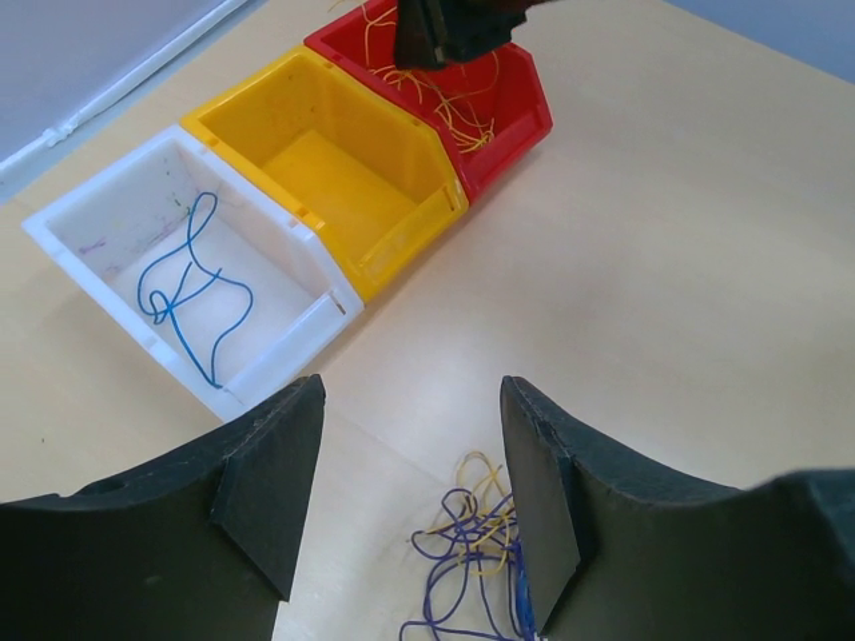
(1) Would you need to slide right to line up with the white bin located at <126, 217>? Format: JSON
Solution: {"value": false}
(2) How much more forward travel do the fingers need to be level with the yellow bin located at <357, 167> in centimeters? Format: JSON
Solution: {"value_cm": 31.2}
(3) Side offset from my fingertips to the yellow bin located at <357, 167> in centimeters? Format: JSON Count right as positive.
Solution: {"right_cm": -5.7}
(4) How far left or right of the fingertips is the red bin located at <485, 106> in centimeters? Format: JSON Positive means right.
Solution: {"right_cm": 5.7}
